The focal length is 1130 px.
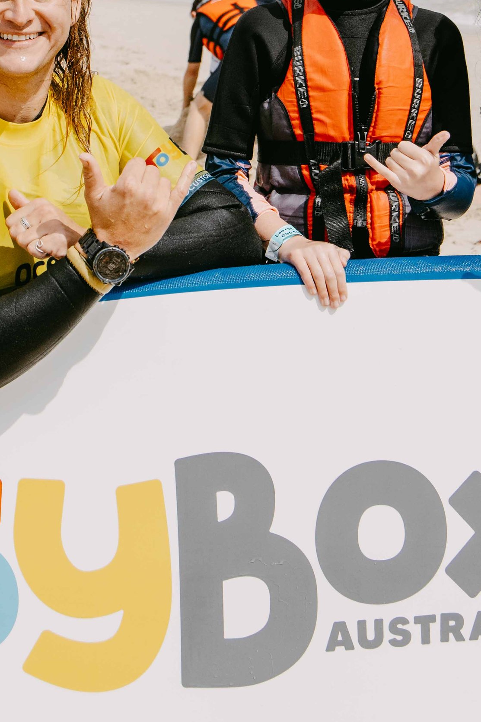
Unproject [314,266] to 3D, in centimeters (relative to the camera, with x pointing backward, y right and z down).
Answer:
(-223, 15, -19)

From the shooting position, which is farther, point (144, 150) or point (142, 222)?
point (144, 150)

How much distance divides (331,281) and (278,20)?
35.1 inches

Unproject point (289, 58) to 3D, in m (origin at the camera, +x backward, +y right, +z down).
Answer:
(-2.77, 0.12, -0.76)

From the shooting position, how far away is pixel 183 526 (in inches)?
89.3

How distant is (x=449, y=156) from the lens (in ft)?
8.96

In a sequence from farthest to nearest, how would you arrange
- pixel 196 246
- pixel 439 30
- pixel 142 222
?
pixel 439 30
pixel 196 246
pixel 142 222

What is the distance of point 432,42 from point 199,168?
77 centimetres

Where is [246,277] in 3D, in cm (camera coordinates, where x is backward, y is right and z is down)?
(-226, 1, -17)

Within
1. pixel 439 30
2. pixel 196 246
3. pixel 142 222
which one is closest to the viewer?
pixel 142 222

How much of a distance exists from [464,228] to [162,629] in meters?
3.90

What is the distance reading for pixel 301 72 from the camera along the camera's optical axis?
2.76 m

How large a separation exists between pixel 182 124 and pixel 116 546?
5.15 m

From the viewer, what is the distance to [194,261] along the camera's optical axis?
2.26 metres

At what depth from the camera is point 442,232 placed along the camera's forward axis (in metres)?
2.84

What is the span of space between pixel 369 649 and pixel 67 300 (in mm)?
968

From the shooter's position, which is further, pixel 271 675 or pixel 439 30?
pixel 439 30

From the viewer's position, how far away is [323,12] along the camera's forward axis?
2766 mm

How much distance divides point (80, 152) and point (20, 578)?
32.9 inches

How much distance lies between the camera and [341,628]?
2.32 metres

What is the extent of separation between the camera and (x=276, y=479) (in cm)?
228

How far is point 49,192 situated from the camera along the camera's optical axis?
2191 mm

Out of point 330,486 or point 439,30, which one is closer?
point 330,486
